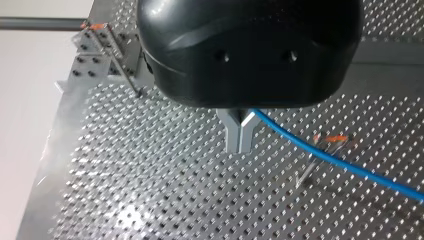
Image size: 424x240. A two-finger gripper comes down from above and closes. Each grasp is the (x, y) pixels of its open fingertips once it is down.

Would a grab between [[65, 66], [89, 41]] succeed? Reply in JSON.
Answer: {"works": false, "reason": "finger_hits_object"}

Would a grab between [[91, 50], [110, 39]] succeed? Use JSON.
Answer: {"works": true}

